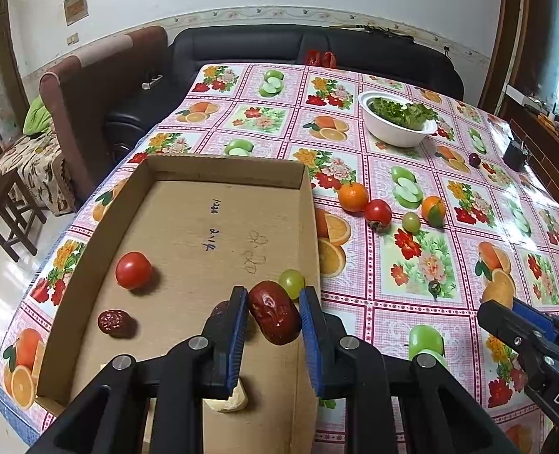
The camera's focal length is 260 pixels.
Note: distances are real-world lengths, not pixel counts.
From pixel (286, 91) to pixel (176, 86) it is 48.1 inches.
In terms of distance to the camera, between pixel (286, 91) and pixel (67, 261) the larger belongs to pixel (286, 91).
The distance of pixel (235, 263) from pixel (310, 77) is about 17.5 inches.
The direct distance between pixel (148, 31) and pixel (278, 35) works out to 34.2 inches.
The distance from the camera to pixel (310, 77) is 19.0 inches.
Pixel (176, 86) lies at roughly 52.0 inches from the camera.
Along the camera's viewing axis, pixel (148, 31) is 45.3 inches out.
